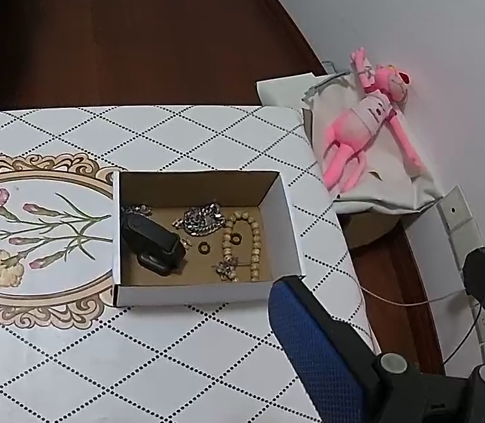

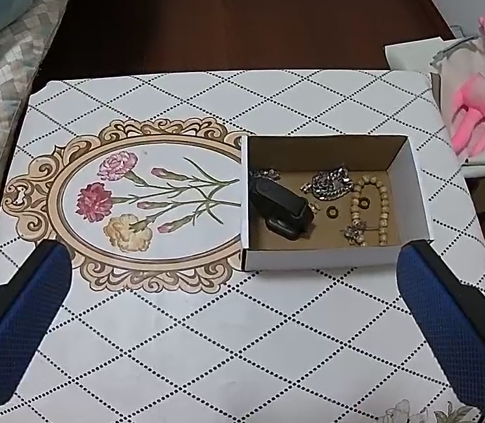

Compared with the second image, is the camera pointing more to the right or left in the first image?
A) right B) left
A
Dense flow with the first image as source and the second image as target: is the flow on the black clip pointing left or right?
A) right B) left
A
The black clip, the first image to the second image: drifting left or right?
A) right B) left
A
